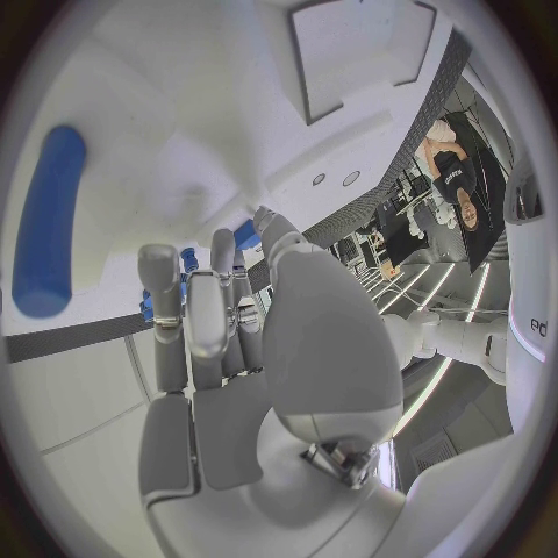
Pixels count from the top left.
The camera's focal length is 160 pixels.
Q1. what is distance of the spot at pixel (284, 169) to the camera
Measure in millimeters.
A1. 102

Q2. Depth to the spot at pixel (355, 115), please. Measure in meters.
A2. 0.077

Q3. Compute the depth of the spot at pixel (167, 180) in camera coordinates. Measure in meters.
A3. 0.065

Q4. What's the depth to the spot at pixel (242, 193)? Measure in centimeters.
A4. 10.7

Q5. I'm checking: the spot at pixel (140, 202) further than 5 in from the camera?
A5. no

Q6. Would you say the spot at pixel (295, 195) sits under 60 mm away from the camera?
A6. no

